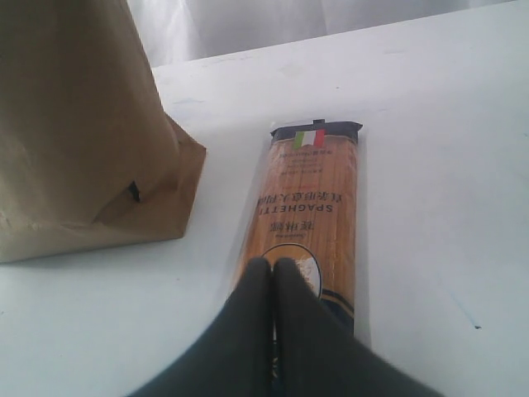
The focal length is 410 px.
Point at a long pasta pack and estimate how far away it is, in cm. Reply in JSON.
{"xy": [303, 219], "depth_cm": 34.8}
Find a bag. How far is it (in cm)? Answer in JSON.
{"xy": [100, 171], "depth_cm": 33.1}
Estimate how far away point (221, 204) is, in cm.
42.5
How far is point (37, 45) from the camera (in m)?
0.264
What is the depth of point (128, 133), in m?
0.342
